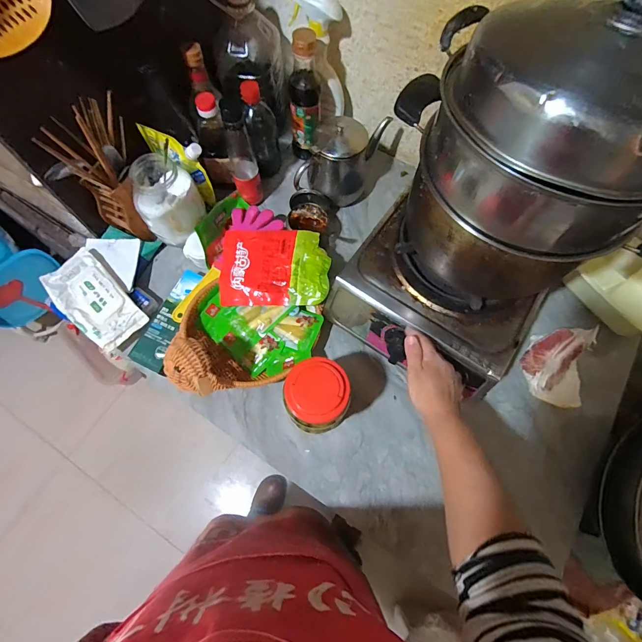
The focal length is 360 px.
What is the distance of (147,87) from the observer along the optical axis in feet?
1.956

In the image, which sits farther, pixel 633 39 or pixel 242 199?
pixel 242 199

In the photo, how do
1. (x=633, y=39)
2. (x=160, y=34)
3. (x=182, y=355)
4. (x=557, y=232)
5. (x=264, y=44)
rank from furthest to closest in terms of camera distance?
(x=264, y=44), (x=160, y=34), (x=182, y=355), (x=557, y=232), (x=633, y=39)

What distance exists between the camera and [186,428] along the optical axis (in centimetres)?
125.6

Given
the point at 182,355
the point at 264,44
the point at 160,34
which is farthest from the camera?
the point at 264,44

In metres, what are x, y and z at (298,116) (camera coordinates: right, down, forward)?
(-0.044, -0.400, 0.694)

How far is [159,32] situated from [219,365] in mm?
539

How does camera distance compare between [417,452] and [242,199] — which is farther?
[242,199]

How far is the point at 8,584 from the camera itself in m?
1.187

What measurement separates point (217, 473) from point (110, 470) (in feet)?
1.295

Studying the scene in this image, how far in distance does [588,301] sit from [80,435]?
1.547m

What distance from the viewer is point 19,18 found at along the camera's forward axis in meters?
0.414

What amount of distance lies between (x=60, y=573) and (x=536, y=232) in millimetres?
1715

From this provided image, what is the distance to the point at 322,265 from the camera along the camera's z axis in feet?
1.998

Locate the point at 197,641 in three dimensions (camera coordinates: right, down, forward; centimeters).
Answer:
(-9.0, 23.5, 26.1)

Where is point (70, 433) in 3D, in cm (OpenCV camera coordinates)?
(-89.7, 40.2, 127.0)

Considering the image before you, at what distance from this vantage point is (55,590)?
47.83 inches

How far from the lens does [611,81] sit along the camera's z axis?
11.91 inches

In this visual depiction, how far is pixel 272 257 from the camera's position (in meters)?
0.622

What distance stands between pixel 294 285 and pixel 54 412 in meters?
1.215

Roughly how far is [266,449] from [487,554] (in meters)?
0.349

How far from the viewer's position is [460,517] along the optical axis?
1.184ft

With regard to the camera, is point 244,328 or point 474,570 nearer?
point 474,570
